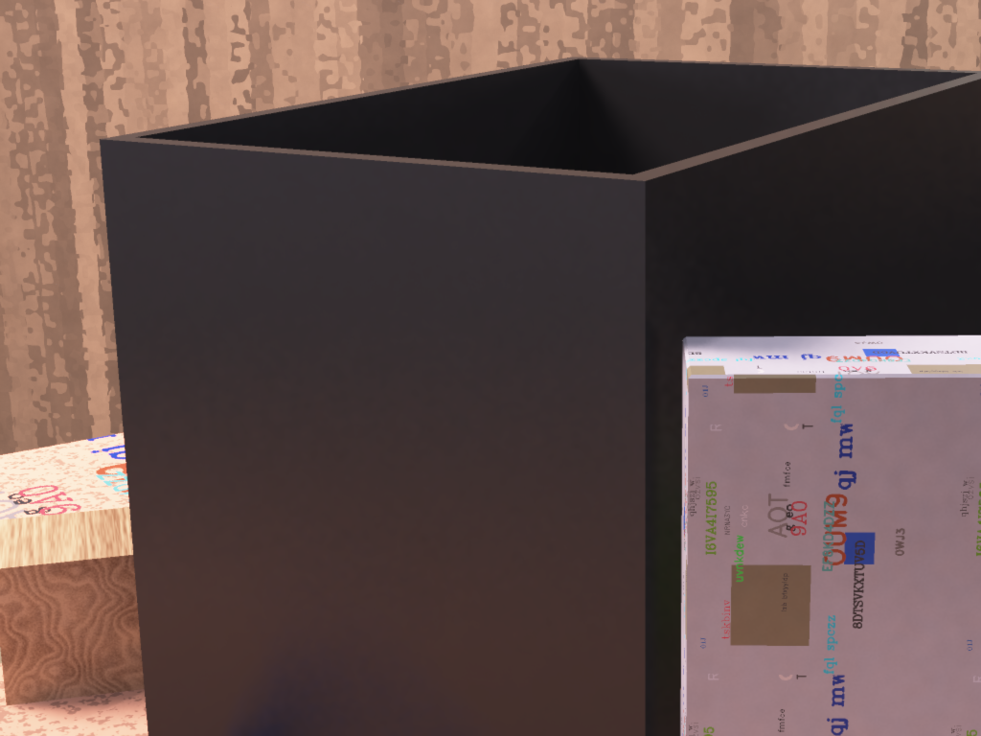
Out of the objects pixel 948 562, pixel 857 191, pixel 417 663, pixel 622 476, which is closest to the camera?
pixel 948 562

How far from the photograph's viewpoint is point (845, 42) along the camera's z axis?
2.952 metres

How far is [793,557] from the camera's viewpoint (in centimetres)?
45.3

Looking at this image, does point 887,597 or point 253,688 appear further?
point 253,688

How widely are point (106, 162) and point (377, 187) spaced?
11.0 cm

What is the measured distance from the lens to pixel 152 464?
23.22 inches

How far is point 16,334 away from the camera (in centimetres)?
339.2

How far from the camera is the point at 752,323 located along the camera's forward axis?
530 millimetres

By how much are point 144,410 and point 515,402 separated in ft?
0.490

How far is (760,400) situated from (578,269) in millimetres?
67

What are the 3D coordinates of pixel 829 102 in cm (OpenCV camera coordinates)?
(14.2, -11.2, 73.7)

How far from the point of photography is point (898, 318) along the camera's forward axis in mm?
636

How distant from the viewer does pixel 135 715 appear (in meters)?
0.657

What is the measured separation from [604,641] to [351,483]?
0.096m

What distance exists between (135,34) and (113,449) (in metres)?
2.347

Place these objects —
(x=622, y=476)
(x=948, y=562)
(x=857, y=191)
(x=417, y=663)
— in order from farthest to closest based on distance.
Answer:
1. (x=857, y=191)
2. (x=417, y=663)
3. (x=622, y=476)
4. (x=948, y=562)

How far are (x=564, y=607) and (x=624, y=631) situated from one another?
2.0cm

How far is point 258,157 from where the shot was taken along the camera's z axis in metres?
0.533

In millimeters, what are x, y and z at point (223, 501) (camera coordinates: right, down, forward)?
(-87, 44, 575)

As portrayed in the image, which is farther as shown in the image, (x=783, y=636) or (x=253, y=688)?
(x=253, y=688)

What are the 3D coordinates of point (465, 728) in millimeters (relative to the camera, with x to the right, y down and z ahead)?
(-8, 111, 540)

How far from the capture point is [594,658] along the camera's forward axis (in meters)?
0.507
